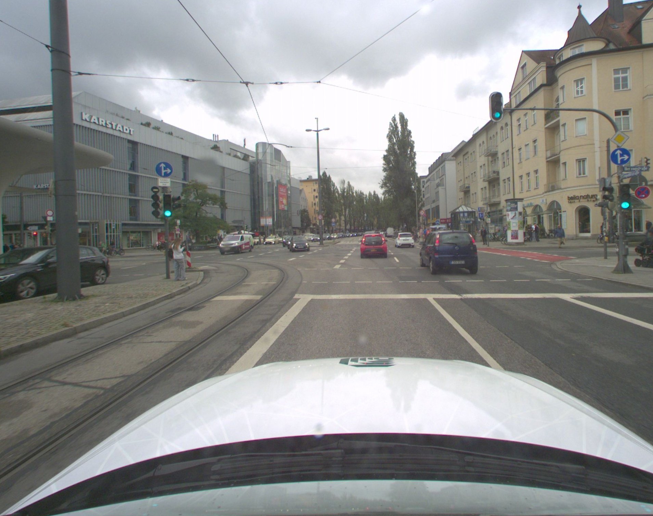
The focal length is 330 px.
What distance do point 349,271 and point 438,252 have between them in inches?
146

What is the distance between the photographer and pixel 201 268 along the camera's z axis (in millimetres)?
17956

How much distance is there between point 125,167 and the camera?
182 feet

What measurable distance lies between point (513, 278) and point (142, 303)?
1031 cm

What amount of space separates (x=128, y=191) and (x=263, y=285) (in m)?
58.6

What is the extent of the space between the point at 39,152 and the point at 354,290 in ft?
63.1

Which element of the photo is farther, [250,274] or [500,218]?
[500,218]

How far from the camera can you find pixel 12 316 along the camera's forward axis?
7.07 m

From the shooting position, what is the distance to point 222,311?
7.04 meters

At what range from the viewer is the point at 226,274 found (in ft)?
46.2

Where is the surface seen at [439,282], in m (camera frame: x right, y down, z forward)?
(3.80, 0.80, 10.88)

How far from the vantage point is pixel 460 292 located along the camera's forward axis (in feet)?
27.0

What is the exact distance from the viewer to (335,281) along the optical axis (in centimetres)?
1072

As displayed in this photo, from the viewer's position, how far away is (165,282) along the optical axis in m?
12.3

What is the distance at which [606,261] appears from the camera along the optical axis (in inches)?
536

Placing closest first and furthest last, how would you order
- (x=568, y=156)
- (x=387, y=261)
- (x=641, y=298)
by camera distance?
(x=641, y=298), (x=387, y=261), (x=568, y=156)

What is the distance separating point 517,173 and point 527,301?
140 feet

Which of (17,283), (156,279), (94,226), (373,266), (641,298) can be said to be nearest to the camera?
(641,298)

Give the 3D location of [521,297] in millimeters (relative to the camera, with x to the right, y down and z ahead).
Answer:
(4582, 911, 7403)

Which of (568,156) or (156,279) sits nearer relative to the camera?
(156,279)

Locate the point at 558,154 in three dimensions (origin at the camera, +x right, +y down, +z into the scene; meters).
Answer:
(24.60, -10.74, 31.88)

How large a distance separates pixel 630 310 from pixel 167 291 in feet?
34.9
